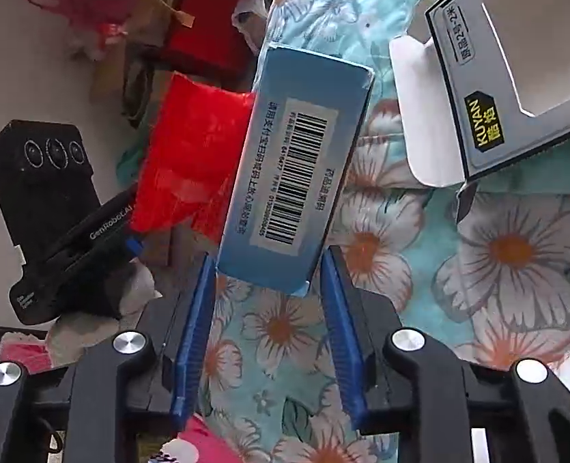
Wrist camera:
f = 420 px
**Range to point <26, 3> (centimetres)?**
Roughly 106.7 cm from the viewpoint.

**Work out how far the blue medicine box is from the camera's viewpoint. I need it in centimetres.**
That's 11.2 cm.

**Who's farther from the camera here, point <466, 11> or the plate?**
I can't answer that: there isn't a plate in the photo.

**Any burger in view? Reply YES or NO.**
NO

